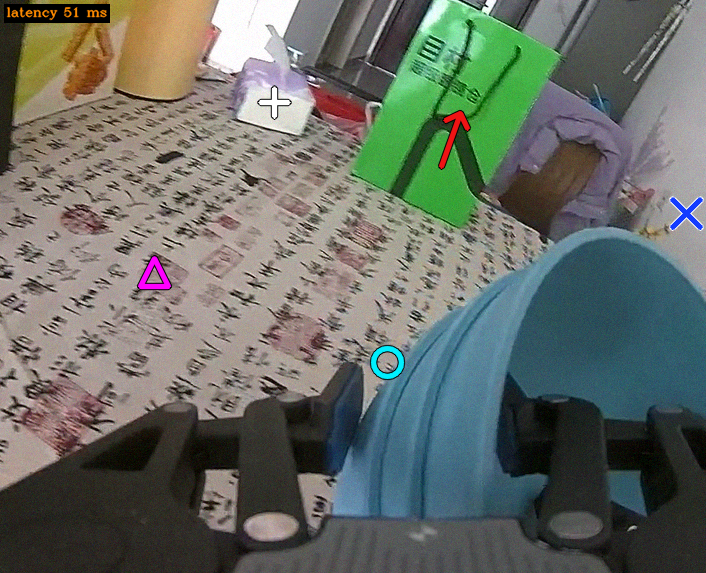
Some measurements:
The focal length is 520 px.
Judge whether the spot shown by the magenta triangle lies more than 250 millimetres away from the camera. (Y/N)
Y
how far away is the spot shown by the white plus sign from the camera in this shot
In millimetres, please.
700 millimetres
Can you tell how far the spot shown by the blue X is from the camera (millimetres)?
1675 millimetres
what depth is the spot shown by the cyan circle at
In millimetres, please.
445 millimetres
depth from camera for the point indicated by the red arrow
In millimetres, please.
641 millimetres
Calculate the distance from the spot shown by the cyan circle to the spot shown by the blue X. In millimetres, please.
1774 millimetres
